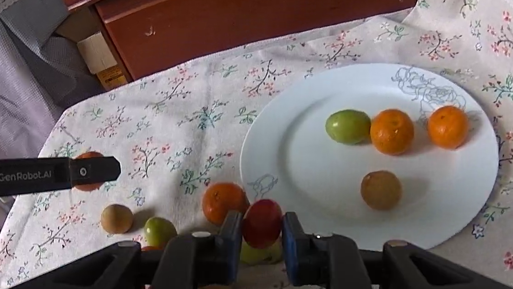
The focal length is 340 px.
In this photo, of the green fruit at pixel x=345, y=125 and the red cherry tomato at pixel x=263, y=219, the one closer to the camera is the red cherry tomato.
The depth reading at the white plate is 273 mm.
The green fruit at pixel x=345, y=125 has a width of 35 mm.
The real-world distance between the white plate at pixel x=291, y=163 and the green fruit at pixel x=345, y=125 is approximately 52 mm.
